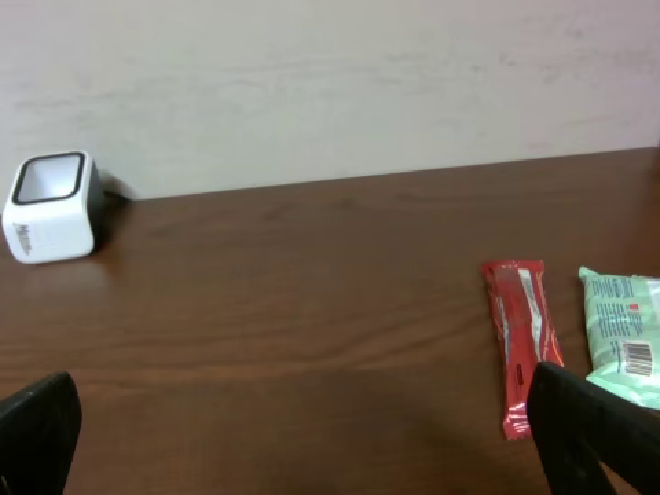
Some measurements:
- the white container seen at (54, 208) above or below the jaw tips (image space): above
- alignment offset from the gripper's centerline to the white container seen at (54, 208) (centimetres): left 24.8; down 8.1
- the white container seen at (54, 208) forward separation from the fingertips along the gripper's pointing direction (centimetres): 35.2
